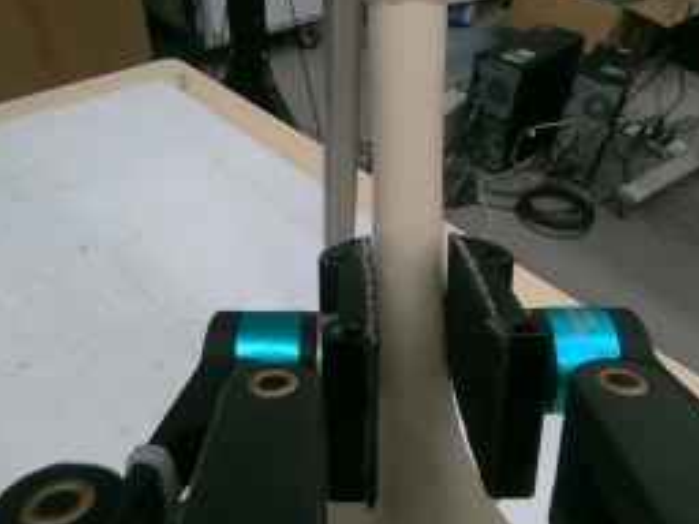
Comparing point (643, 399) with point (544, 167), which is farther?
point (544, 167)

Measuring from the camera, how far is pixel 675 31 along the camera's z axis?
2.345 metres

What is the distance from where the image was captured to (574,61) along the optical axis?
1854mm

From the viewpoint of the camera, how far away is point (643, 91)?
94.26 inches

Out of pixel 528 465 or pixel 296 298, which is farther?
pixel 296 298

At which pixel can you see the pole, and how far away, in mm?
(345, 75), 279 mm

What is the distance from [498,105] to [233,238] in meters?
1.400

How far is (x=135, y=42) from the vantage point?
7.041 feet

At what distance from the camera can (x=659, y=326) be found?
143.6 cm

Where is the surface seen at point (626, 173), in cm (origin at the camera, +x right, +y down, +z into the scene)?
(90.3, -28.9, 193.1)

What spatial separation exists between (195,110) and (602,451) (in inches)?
31.42

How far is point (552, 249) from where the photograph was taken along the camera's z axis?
5.401ft

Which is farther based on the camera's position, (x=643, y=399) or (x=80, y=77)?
(x=80, y=77)

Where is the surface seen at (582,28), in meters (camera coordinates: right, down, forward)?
(0.943, -0.943, 2.393)

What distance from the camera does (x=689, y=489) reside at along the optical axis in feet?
0.169

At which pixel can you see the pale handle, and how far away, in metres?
(408,146), 0.102 metres

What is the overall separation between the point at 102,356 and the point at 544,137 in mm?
1670

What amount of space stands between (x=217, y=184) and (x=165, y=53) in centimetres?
185.2

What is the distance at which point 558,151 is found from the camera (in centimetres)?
184.4
